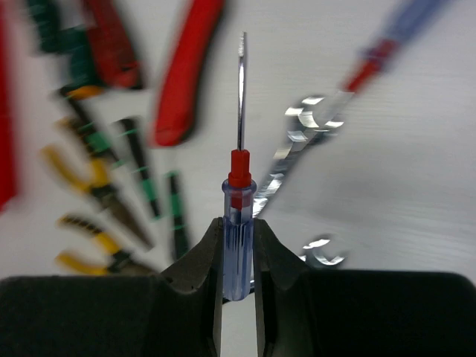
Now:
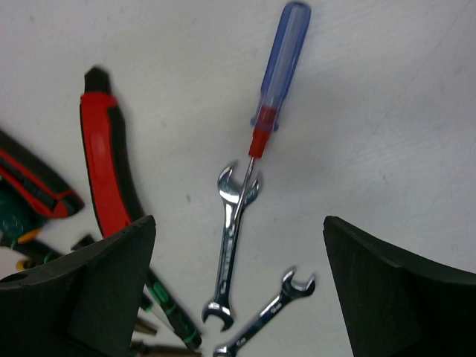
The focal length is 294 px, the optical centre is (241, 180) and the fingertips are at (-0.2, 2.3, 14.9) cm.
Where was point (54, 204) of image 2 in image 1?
[126, 69]
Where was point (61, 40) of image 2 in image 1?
out of view
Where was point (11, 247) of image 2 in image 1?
[66, 96]
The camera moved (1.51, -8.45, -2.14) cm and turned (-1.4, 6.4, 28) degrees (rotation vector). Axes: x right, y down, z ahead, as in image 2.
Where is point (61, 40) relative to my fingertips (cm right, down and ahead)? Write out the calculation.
In image 1: out of view, so can't triangulate
Depth by eye ≈ 23.0 cm
Right of the camera ≈ -14.3 cm
Down from the camera ≈ -11.1 cm
Offset = (right, down, depth) - fingertips = (-14.3, -11.1, 23.0) - (-0.2, 2.3, 14.9) = (-14.1, -13.4, 8.1) cm
Between the fingers? no
